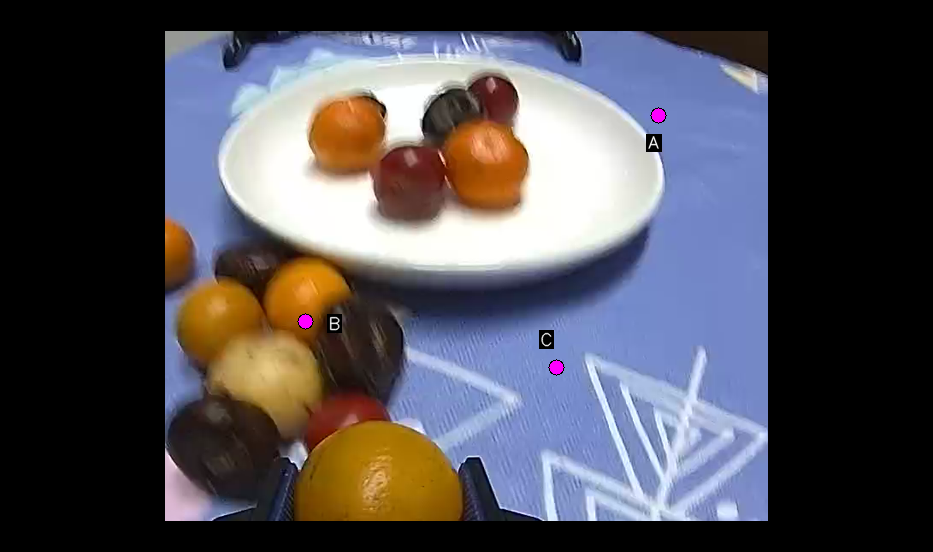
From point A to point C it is 0.31 metres.
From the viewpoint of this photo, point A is 0.43 metres away.
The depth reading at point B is 0.20 metres.
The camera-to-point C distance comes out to 0.21 metres.
